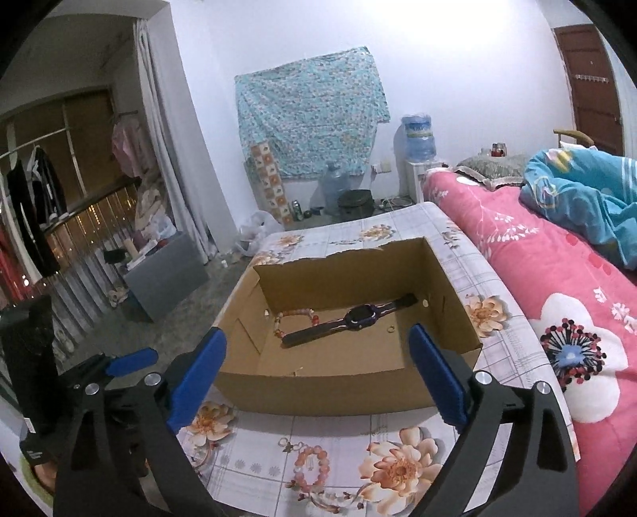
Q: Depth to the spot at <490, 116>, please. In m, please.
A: It's about 1.5 meters away.
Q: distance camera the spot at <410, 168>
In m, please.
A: Its depth is about 1.8 meters.
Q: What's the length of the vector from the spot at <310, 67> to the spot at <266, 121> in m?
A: It's about 0.6 meters.
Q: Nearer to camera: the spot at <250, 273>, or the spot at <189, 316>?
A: Pretty sure it's the spot at <250, 273>.
